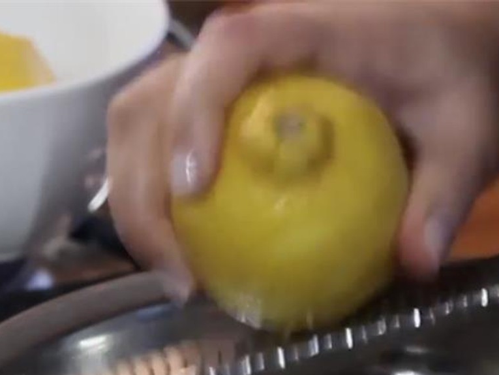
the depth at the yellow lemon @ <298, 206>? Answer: 542 millimeters
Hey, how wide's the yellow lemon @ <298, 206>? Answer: 69 millimeters
